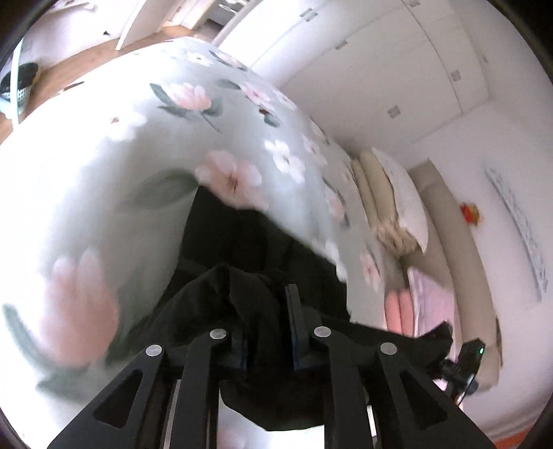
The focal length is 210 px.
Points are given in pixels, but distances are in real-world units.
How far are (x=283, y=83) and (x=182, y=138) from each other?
1.590 meters

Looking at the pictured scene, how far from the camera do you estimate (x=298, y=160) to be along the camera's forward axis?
777 mm

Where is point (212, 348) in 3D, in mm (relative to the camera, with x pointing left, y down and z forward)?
(22, 42, 69)

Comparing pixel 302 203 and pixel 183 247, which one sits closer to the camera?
pixel 183 247

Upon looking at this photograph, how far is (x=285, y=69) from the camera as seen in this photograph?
1412mm

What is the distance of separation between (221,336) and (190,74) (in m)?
0.752

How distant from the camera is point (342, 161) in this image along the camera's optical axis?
1274 mm

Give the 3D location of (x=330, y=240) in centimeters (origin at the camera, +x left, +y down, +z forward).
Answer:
(-19.5, 1.9, 70.5)

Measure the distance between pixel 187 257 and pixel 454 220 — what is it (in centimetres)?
173.1

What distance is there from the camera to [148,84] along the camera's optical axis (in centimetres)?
37.6

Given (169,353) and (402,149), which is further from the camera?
(402,149)

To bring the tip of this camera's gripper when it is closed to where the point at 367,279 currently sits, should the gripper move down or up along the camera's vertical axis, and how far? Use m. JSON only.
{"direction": "down", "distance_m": 0.155}

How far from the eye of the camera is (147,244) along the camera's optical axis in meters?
0.291

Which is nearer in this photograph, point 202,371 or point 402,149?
point 202,371

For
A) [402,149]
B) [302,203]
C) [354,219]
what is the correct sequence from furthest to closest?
[402,149]
[354,219]
[302,203]

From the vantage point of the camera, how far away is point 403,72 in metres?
1.234

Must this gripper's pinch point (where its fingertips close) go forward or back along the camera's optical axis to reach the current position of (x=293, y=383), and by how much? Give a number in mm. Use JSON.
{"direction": "back", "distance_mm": 52}

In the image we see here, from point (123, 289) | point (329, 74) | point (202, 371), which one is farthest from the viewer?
point (329, 74)

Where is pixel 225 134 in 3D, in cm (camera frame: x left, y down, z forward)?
(12.6, -27.0, 52.4)

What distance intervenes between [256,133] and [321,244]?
41.2 centimetres

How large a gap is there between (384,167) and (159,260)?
1.369 meters

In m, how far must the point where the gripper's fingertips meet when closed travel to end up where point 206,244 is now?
0.237

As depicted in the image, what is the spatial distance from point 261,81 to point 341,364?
1222 mm

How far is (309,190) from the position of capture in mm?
736

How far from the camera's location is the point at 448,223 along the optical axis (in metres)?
1.206

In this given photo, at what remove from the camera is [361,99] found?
1.576 metres

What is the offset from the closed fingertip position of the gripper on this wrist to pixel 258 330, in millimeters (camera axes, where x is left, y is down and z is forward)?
(6, 8, -43)
